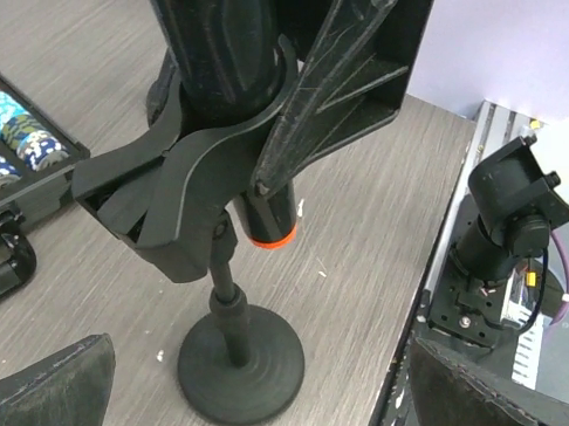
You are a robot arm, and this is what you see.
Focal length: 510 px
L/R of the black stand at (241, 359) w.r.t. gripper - Left
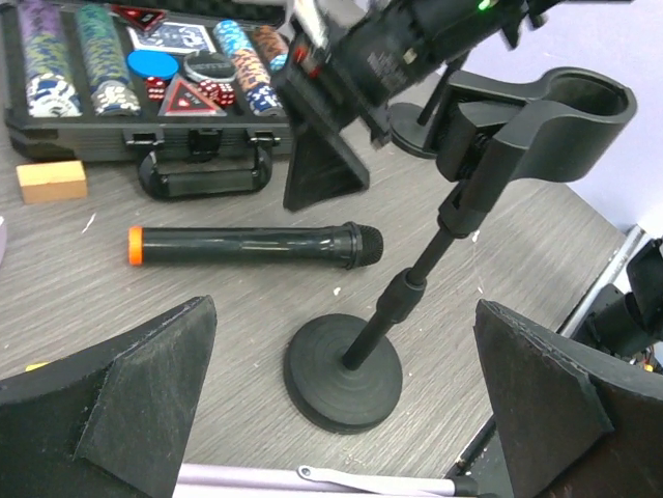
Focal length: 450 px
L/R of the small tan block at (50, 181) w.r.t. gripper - Left
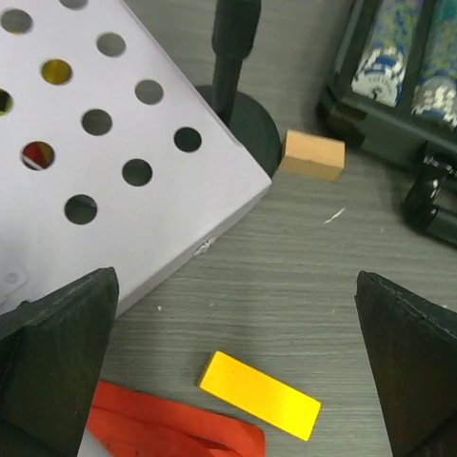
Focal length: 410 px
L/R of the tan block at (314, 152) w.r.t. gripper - Right
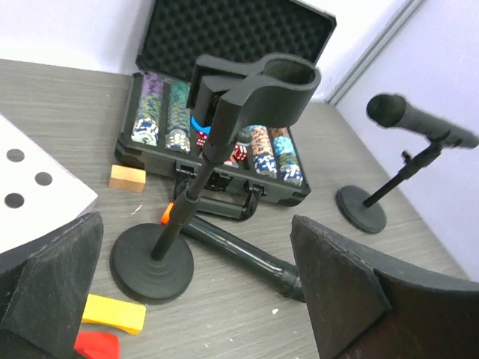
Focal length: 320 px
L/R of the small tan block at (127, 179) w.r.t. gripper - Left
